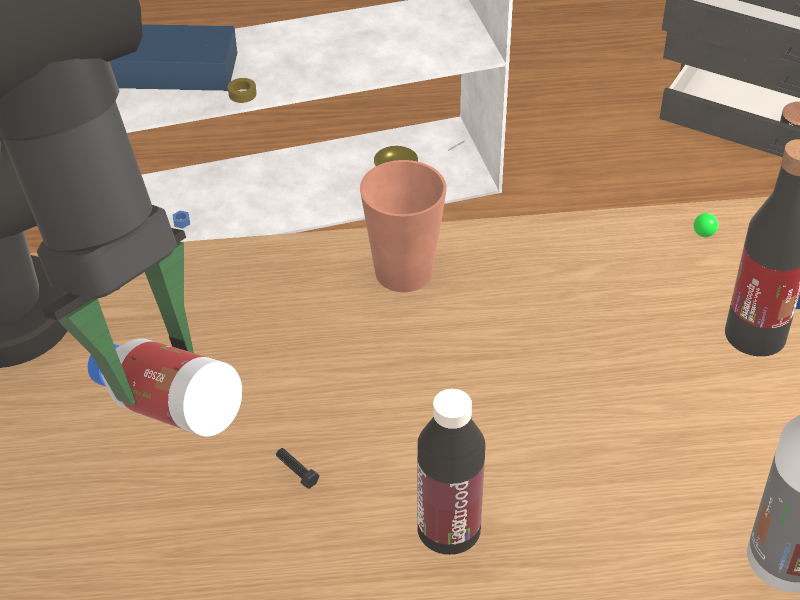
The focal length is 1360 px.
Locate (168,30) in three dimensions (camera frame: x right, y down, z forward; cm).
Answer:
(-43.4, -50.6, 254.6)

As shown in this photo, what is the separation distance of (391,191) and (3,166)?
1.251 feet

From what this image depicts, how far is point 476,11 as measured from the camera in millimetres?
2686

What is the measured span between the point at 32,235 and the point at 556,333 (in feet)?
5.406

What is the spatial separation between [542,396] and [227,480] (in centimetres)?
30.5

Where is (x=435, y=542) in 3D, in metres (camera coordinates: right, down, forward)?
(0.030, 0.205, 1.150)

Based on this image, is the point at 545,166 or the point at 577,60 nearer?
the point at 545,166

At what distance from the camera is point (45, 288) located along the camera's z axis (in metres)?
1.341

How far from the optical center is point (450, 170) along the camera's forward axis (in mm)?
2838

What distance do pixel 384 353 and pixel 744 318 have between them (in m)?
0.346

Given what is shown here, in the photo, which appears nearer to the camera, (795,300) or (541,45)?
(795,300)

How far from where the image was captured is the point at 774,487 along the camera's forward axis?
1.069 m

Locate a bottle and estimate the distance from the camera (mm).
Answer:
(177,386), 856 mm

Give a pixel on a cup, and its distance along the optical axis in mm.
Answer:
[403, 234], 1313 mm

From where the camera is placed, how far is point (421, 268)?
1.361 metres

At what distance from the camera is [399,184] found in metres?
1.367

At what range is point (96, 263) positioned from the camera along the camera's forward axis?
818 mm

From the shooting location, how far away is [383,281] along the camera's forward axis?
138.2 cm
